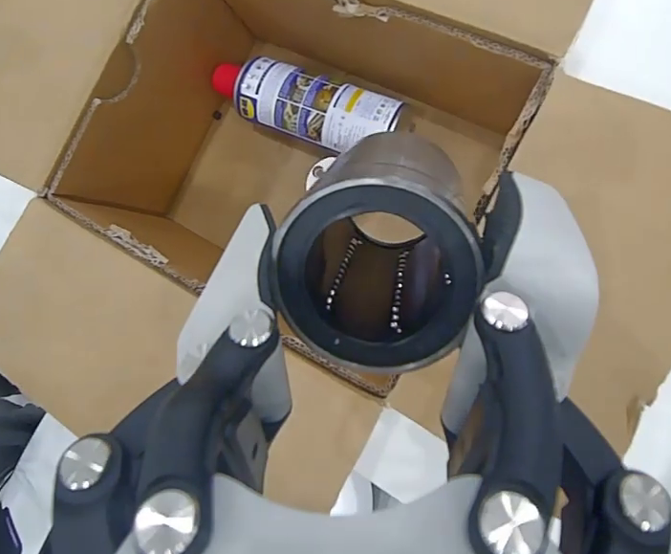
is the spot at (189, 451) closer than 10 centimeters to the camera
a: Yes
b: No
=> a: Yes
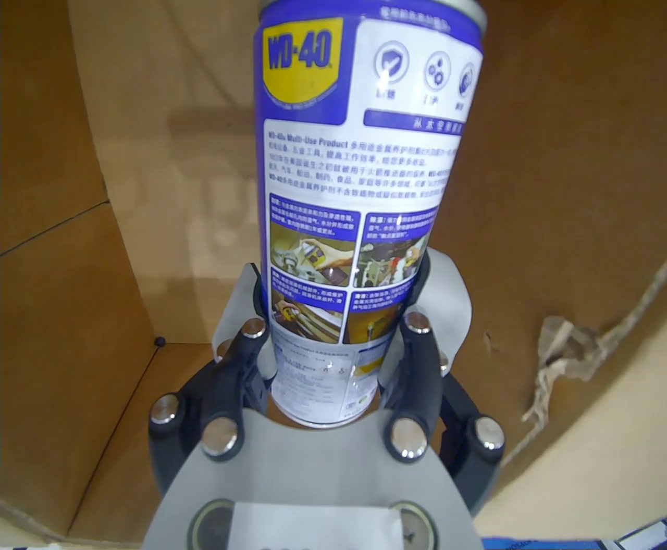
is the spray can at (359, 183) closer than 11 centimeters to the camera
a: No
b: Yes
=> b: Yes
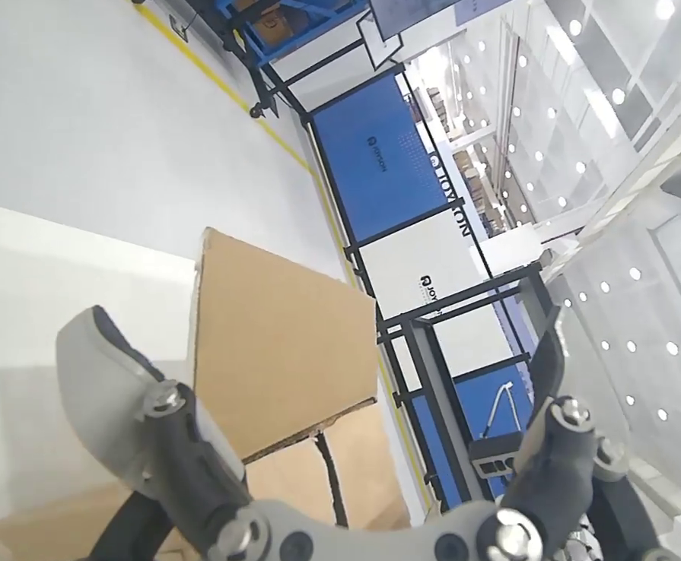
is the spot at (181, 150) closer than 90 centimeters to the camera
a: No
b: Yes
=> a: No
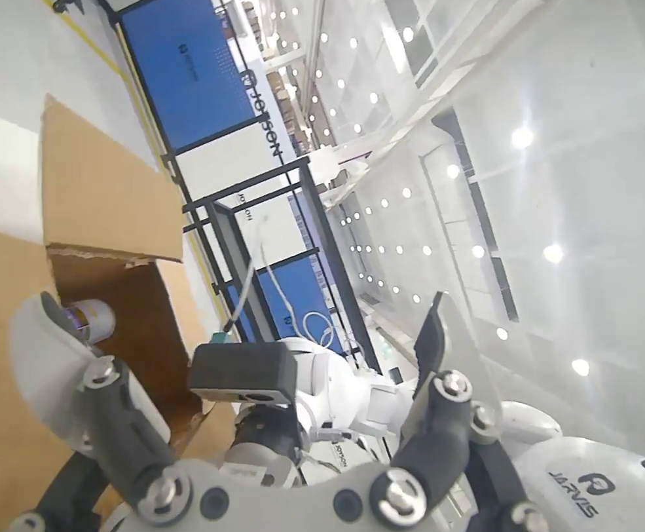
is the spot at (237, 234) closer than 58 centimeters to the camera
a: No
b: Yes
=> a: No
